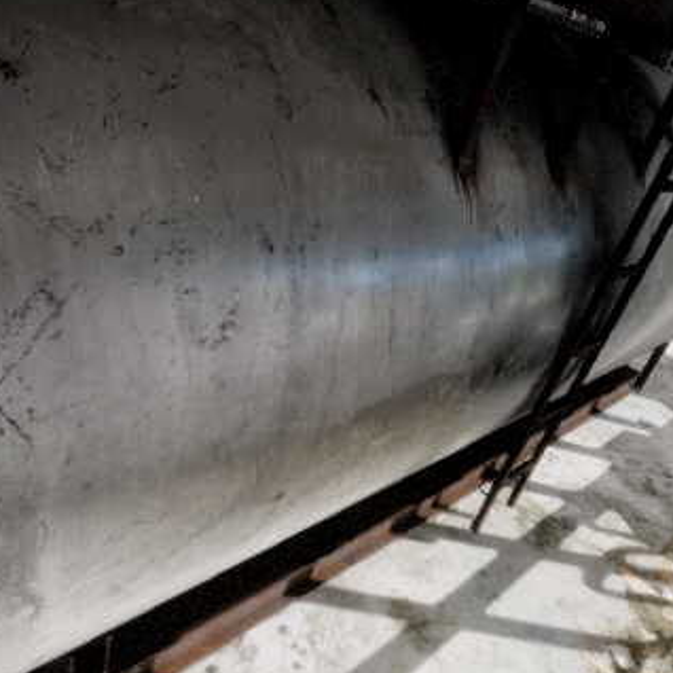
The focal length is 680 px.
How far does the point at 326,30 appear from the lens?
298 cm

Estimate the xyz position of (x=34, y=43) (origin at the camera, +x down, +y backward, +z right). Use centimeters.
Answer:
(-76, -204, -79)

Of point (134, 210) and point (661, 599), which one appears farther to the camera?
point (661, 599)

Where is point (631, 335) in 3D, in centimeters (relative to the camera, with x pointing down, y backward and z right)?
(2, -600, 268)

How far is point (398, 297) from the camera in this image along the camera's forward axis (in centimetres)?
306

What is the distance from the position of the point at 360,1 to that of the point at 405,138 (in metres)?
0.68

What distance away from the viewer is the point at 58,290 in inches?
77.2

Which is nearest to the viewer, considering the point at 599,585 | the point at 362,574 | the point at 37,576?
the point at 37,576

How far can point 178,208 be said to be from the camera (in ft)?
7.35

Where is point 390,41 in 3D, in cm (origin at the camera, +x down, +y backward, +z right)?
(-129, -329, 26)

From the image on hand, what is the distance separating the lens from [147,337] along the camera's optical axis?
7.08 ft

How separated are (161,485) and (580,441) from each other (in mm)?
6429

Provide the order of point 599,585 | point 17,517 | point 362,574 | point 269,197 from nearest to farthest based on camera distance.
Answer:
point 17,517 → point 269,197 → point 362,574 → point 599,585

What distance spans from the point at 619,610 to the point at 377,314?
159 inches

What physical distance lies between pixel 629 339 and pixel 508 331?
2707 millimetres

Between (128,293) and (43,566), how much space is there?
2.94 ft

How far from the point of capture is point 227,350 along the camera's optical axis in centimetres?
240

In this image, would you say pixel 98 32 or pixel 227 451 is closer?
pixel 98 32

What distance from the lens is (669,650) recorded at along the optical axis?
4795 mm

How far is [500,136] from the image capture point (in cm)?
373

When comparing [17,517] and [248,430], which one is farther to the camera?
[248,430]

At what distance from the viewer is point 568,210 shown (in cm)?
424

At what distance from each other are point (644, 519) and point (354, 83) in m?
5.58
